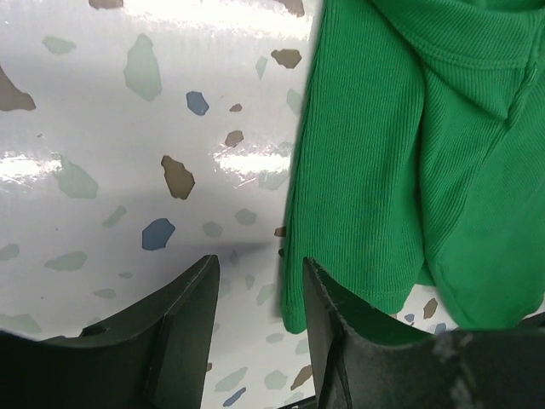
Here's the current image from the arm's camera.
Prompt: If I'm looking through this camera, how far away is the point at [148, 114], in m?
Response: 0.122m, roughly.

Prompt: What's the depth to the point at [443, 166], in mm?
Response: 175mm or so.

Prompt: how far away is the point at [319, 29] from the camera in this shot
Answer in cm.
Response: Around 13.7cm.

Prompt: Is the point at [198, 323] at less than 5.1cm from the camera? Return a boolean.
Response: False

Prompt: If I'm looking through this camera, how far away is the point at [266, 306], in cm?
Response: 18.1cm, roughly.

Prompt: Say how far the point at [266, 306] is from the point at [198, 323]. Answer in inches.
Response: Around 3.1in.

